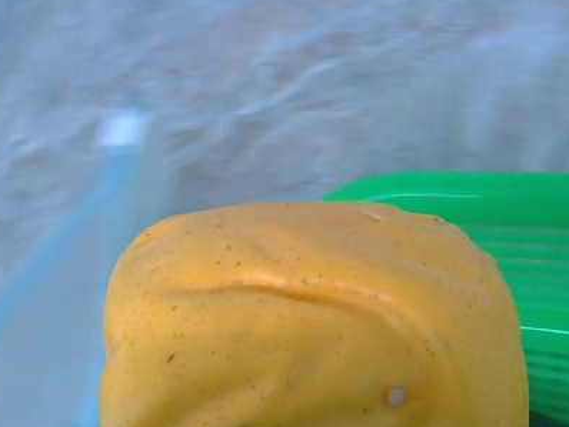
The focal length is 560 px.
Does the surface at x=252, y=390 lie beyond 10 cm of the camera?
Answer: No.
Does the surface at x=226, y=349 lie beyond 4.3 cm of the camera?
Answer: Yes.
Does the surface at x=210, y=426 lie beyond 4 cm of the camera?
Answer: Yes.
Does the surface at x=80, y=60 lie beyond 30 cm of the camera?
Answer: Yes.
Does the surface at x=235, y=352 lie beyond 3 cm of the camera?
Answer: Yes.
